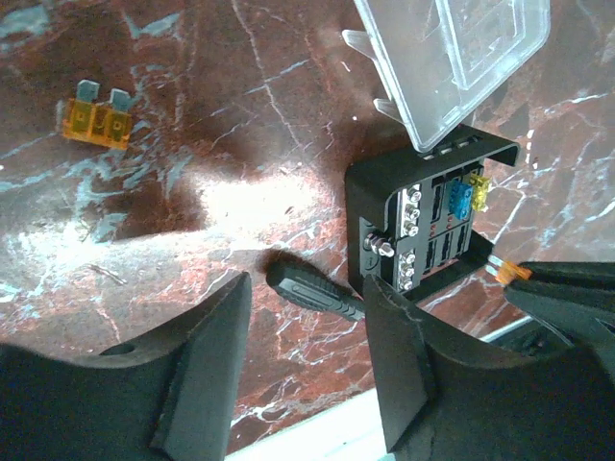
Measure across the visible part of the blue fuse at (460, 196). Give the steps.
Real size ≈ 1.9 cm
Edge pixels: (458, 218), (462, 183)
Size in pixels = sqrt((462 - 458)^2 + (218 - 183)^2) = 35 px
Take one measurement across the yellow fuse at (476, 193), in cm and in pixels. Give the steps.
Real size ≈ 1.8 cm
Edge pixels: (474, 209), (480, 176)
Size in pixels = sqrt((480 - 474)^2 + (209 - 176)^2) = 34 px
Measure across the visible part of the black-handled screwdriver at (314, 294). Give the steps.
Real size ≈ 2.0 cm
Edge pixels: (309, 309), (322, 275)
Size in pixels = sqrt((322 - 309)^2 + (309 - 275)^2) = 36 px
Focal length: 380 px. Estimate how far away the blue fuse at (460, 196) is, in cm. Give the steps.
Depth = focal length * real size / size in pixels = 380 * 1.9 / 35 = 20.6 cm
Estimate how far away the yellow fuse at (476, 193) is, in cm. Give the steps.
Depth = focal length * real size / size in pixels = 380 * 1.8 / 34 = 20.1 cm
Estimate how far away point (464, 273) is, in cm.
23.4
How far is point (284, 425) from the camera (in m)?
0.277
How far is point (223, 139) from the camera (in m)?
0.146
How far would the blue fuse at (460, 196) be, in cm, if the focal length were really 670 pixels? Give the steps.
Depth = focal length * real size / size in pixels = 670 * 1.9 / 35 = 36.4 cm
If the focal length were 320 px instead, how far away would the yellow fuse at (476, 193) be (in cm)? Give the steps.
Depth = focal length * real size / size in pixels = 320 * 1.8 / 34 = 16.9 cm
